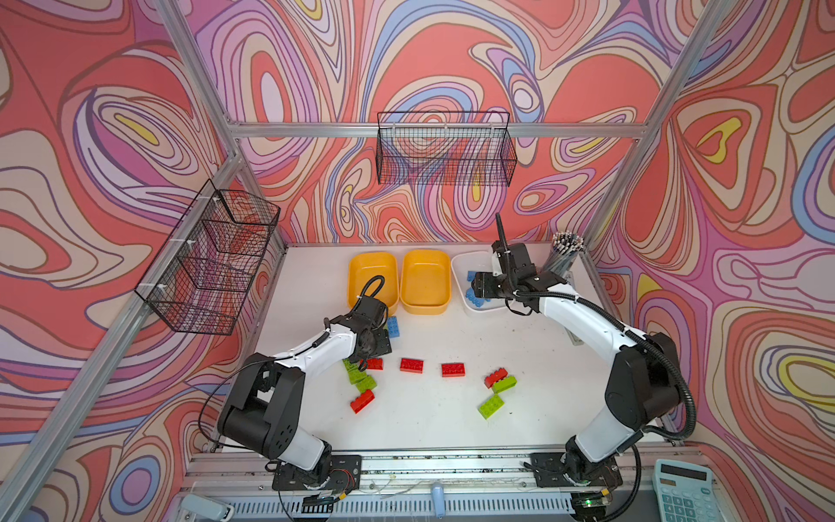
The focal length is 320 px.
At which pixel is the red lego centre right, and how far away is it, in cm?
(448, 370), 90.1 cm
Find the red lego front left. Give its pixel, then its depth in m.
(361, 403), 0.824 m
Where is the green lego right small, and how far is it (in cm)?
(507, 383), 86.7 cm
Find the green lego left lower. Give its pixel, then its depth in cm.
(368, 383), 86.9 cm
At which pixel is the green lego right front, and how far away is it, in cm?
(490, 407), 83.4 cm
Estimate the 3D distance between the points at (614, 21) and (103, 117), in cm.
110.2
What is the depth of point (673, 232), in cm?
84.8
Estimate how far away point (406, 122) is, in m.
0.944
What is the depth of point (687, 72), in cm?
80.9
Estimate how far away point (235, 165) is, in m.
0.936
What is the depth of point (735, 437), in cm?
68.2
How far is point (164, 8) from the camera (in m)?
0.698
